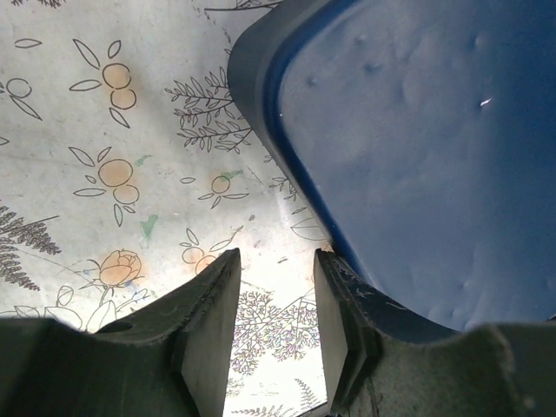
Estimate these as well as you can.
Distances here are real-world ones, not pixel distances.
The direct distance between the spot at (79, 128) and the spot at (282, 155) works out to 3.2 inches.
The spot at (58, 38) appears at a camera distance of 5.0 inches.
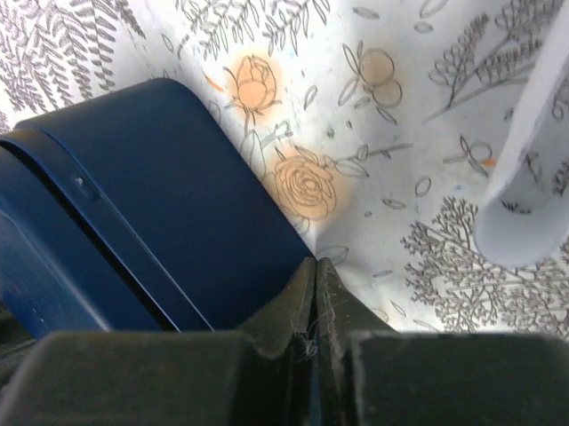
The direct distance between the spot at (183, 238) and the spot at (224, 172) works out to 1.2 inches.
The spot at (212, 213) appears at a camera distance of 5.3 inches.
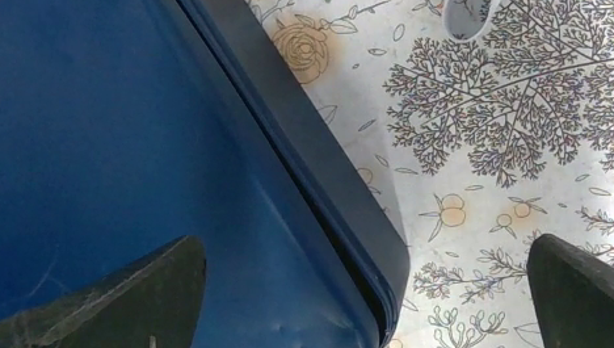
The direct distance between the spot at (492, 45) and the spot at (461, 189) works out to 2.5 inches.
The spot at (559, 344) appears at a camera distance of 4.7 inches.
